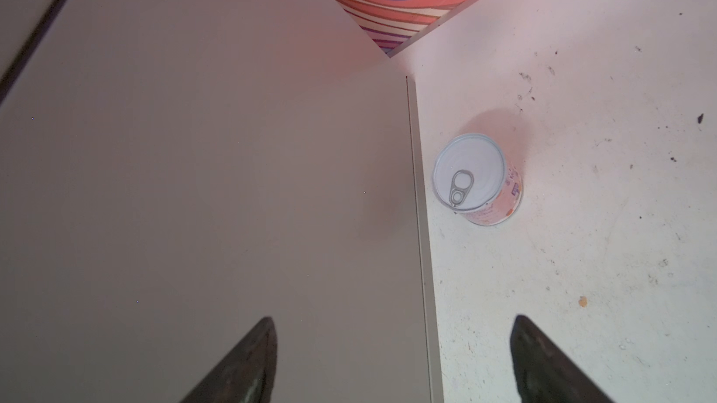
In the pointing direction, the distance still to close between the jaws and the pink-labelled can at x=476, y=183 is 175 mm.
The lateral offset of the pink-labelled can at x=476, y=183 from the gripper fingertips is 85 mm right.
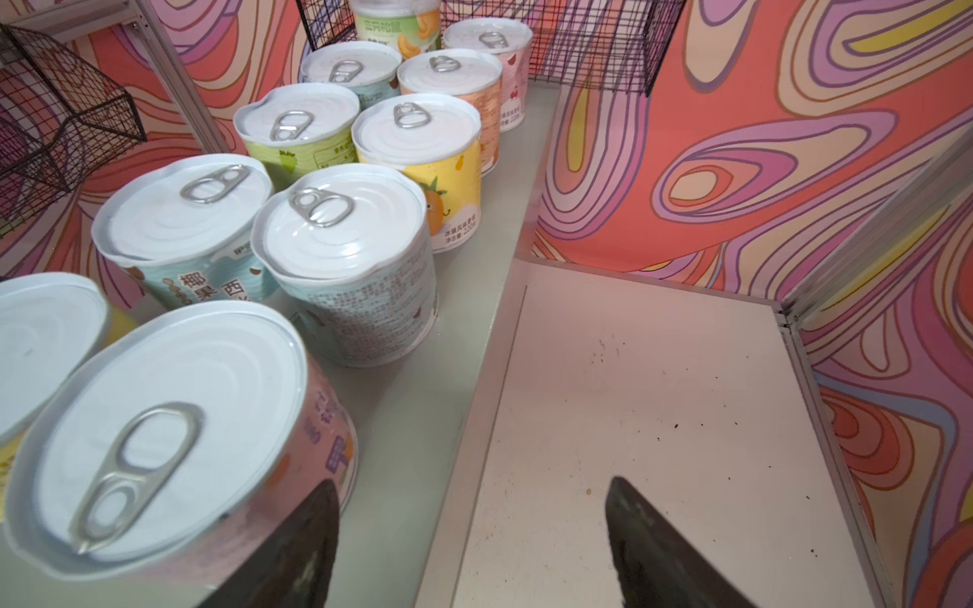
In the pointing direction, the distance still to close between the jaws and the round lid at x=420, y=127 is 161 mm.
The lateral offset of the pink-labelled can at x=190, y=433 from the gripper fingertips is 76 mm left.
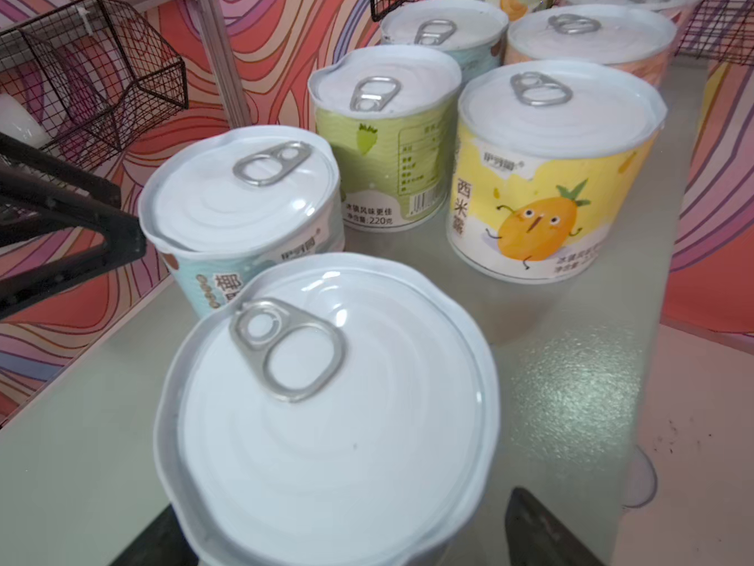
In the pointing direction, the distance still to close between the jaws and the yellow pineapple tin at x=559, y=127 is 93 mm.
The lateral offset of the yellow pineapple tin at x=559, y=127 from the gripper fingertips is 84 mm right.
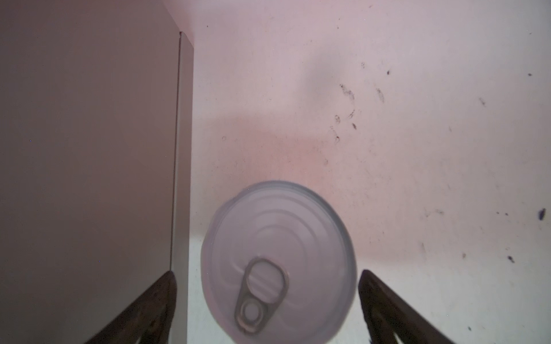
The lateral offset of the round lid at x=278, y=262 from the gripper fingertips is 8 mm right.
